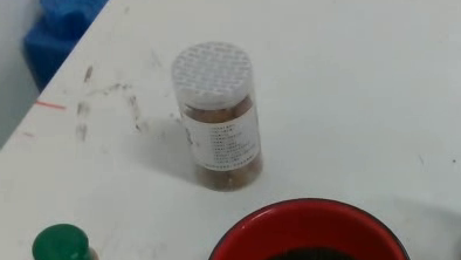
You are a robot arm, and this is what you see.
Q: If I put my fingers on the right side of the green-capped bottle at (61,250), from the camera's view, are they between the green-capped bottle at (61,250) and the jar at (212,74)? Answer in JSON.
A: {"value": "yes"}
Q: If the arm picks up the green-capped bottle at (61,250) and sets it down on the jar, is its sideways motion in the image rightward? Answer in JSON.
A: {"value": "yes"}
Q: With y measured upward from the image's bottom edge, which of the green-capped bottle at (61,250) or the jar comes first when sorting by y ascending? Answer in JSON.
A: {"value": "the green-capped bottle"}
